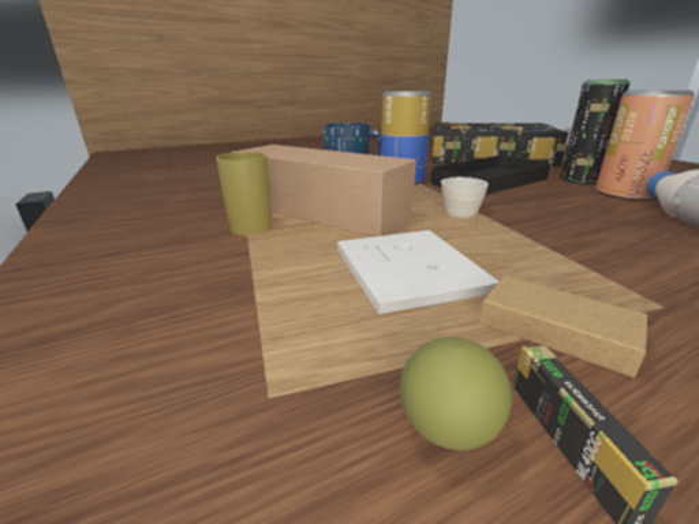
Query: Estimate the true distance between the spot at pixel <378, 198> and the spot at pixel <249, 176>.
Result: Approx. 0.120 meters.
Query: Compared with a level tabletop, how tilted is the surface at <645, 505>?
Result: Approx. 90°.
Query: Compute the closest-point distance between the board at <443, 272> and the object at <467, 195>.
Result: Approx. 0.069 meters.
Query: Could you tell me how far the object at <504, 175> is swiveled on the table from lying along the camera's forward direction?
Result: Approx. 57°.
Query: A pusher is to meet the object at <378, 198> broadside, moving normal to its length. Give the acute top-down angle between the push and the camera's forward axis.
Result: Approx. 35°.
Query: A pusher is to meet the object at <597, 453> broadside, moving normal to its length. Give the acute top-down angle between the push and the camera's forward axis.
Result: Approx. 81°.
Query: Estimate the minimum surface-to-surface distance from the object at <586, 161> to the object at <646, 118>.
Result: Approx. 0.015 meters.
